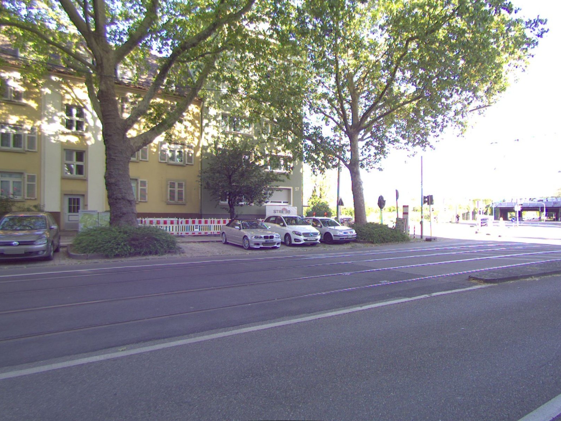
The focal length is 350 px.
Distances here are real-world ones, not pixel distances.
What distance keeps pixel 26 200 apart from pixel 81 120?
6.08m

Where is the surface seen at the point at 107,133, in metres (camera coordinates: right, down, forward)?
(-6.96, -2.98, 14.07)

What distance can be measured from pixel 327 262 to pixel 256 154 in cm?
1695

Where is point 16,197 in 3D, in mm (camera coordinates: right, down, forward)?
(-16359, -767, 21678)

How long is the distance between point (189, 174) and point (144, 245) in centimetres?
1518

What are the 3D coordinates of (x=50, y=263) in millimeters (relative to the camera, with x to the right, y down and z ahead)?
(-7322, 1618, 11097)

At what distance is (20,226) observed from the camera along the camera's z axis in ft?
38.3

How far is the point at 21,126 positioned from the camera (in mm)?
22076

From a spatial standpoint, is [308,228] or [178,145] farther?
[178,145]

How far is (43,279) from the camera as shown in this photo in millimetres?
7505

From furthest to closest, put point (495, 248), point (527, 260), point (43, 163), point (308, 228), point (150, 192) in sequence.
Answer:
point (150, 192)
point (43, 163)
point (308, 228)
point (495, 248)
point (527, 260)

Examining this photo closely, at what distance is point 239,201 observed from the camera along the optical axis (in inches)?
1162

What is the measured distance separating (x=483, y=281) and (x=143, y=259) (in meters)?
9.79

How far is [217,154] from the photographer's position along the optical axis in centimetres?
2421

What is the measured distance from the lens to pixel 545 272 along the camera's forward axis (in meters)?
8.49

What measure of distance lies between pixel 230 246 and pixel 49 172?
1470 cm

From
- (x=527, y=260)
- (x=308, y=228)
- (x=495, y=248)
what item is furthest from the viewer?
(x=308, y=228)

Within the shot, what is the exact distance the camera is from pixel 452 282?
23.8ft

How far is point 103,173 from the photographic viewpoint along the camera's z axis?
14.1m

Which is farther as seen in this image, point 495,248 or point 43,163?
point 43,163

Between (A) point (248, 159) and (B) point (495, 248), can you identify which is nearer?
(B) point (495, 248)

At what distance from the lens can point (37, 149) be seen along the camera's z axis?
886 inches

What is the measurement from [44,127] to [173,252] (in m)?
15.6
